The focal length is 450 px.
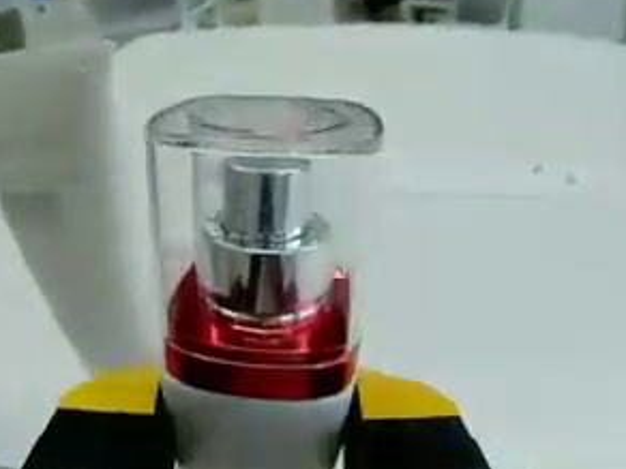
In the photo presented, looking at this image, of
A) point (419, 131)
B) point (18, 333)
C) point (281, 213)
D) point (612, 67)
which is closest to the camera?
point (281, 213)

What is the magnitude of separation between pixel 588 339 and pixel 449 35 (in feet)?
2.272

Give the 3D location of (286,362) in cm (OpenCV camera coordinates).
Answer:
(-0.4, 2.3, 7.9)

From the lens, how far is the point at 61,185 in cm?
11.2

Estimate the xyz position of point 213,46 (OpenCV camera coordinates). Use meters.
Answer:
(-0.181, -0.347, 0.773)

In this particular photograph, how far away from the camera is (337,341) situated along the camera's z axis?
84mm

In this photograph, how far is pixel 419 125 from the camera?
468 millimetres

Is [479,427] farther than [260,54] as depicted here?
No

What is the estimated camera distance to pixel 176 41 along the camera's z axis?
0.823 meters

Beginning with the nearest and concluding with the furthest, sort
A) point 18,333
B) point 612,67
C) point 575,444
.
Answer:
1. point 575,444
2. point 18,333
3. point 612,67

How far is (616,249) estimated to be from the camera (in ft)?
0.974

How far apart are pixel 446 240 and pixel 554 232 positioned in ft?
0.297

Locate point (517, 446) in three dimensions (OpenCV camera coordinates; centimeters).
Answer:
(10.4, 10.9, 19.5)

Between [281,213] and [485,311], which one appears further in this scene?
[485,311]

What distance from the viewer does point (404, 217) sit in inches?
13.56

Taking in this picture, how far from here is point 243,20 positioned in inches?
77.93

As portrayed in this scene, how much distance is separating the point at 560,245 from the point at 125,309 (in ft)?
0.982

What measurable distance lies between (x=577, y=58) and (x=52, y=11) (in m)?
2.513

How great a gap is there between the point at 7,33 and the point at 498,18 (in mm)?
2976

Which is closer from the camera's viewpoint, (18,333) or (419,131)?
(18,333)

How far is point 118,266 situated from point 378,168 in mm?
305

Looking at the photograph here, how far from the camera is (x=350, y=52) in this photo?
27.32 inches

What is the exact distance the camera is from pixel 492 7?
5.318 ft
